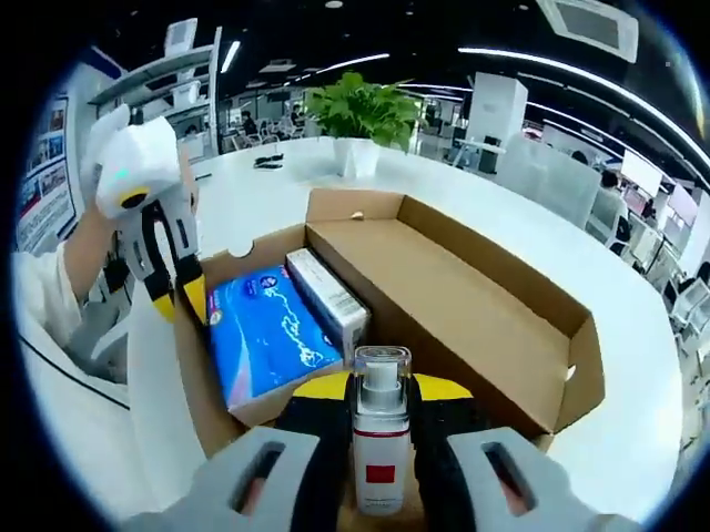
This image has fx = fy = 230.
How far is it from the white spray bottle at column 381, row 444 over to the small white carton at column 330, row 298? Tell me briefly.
Straight line: 13.5 centimetres.
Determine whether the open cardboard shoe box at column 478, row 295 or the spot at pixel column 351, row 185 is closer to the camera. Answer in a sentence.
The open cardboard shoe box at column 478, row 295 is closest.
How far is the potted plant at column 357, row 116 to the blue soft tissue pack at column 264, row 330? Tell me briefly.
Somewhere around 59.4 centimetres.
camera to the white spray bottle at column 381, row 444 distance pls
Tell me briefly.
7.8 centimetres.
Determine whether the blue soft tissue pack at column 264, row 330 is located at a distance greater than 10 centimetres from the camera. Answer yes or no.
Yes
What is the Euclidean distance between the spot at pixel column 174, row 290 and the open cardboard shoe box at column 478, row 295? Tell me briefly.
Somewhere around 28.8 centimetres.
